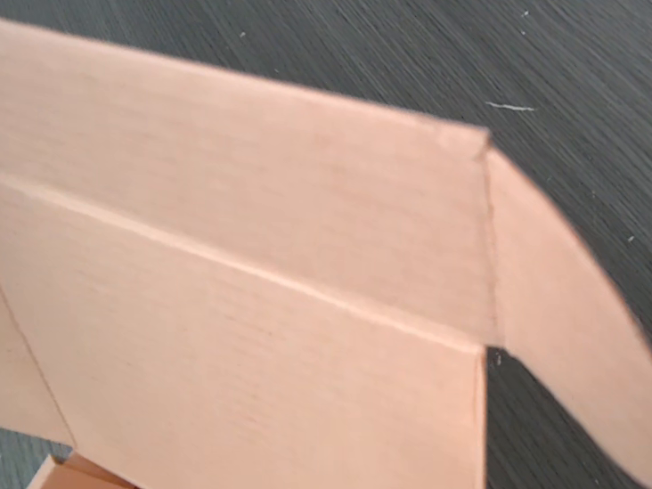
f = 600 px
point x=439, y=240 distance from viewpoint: 83 mm.
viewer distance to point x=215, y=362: 142 mm.
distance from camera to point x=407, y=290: 94 mm.
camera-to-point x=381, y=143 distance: 78 mm.
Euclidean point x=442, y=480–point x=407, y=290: 44 mm.
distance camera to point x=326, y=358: 118 mm.
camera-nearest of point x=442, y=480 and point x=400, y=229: Point x=400, y=229.
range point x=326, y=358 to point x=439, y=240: 43 mm.
